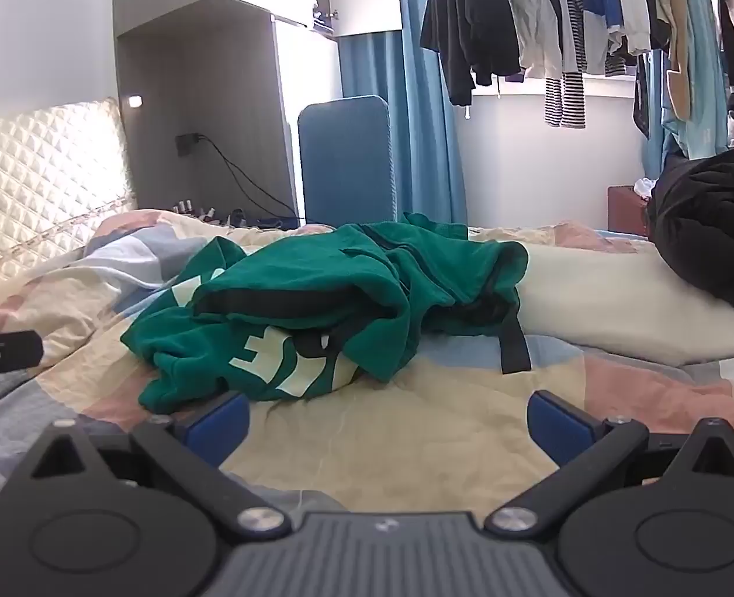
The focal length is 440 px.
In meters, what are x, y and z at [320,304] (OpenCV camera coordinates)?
(-0.047, 0.006, 0.433)

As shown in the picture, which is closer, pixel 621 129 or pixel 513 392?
pixel 513 392

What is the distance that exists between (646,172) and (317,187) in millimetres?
1938

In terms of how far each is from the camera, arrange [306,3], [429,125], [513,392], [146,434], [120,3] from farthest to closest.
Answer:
1. [429,125]
2. [306,3]
3. [120,3]
4. [513,392]
5. [146,434]

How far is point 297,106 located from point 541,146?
1.446 metres

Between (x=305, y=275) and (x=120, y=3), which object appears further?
(x=120, y=3)

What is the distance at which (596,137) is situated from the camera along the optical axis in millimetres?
2156

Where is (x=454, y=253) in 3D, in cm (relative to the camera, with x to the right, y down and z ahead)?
(11.3, -5.9, 55.0)

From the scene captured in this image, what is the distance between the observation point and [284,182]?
1679mm

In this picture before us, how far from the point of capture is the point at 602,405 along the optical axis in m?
0.350

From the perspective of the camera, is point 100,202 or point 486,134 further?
point 486,134

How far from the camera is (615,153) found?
2.169 metres

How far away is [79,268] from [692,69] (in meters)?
1.910

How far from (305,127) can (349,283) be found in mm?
1350

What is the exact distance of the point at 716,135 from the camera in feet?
3.741

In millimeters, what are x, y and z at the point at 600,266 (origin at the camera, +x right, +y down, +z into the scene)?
(331, -45, 548)

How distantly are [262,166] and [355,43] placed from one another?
3.564 feet

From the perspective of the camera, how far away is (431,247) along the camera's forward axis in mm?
555

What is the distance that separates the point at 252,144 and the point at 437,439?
157.9cm

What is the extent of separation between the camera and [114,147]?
125.5 cm

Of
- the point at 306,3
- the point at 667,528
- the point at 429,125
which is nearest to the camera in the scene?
the point at 667,528

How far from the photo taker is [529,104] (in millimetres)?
2175

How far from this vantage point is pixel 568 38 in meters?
1.413
